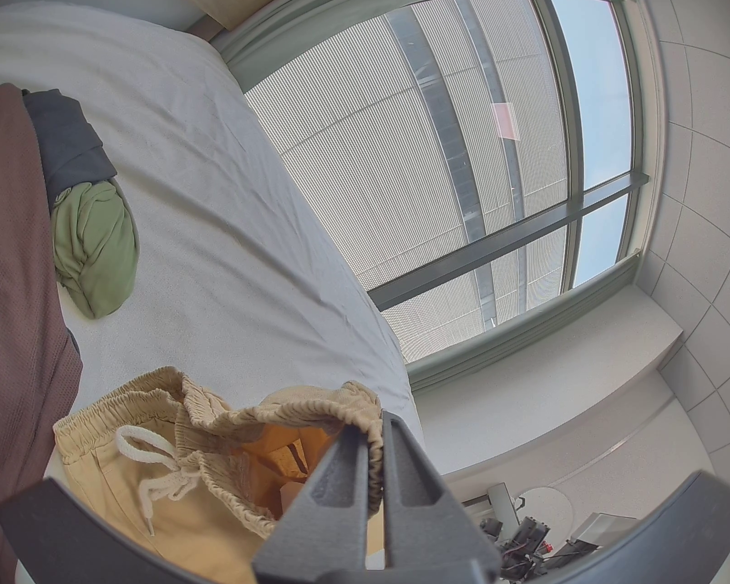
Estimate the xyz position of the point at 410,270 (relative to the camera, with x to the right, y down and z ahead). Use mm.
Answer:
(297, -144, 1528)

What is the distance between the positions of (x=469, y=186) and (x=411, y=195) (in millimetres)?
358

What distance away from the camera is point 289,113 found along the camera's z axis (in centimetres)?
88.4

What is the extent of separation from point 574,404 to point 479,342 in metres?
0.970

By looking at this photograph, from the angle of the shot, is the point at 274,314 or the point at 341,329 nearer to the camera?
the point at 274,314

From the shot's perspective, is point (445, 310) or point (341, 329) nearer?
point (341, 329)

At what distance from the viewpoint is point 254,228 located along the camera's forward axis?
474mm

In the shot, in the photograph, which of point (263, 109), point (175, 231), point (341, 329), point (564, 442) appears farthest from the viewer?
point (564, 442)

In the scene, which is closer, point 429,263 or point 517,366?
point 429,263

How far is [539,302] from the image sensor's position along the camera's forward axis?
1.766m

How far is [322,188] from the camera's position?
1.138 meters

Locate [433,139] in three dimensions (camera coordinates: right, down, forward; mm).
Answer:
(348, -779, 1042)

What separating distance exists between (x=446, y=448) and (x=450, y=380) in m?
0.569

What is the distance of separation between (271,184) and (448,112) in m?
0.945

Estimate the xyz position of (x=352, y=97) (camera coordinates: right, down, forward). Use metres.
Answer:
(-0.058, -0.884, 0.881)

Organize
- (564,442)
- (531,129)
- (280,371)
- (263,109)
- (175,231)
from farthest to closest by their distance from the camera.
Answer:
(564,442) > (531,129) > (263,109) > (280,371) > (175,231)

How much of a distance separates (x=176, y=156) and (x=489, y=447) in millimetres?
2270

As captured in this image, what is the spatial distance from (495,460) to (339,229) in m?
2.113

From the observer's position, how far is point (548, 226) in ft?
4.188

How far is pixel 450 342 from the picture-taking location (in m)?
1.859

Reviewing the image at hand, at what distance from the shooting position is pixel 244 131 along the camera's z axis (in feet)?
1.987

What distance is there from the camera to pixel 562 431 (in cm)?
147.4

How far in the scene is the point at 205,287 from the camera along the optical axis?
0.295 metres
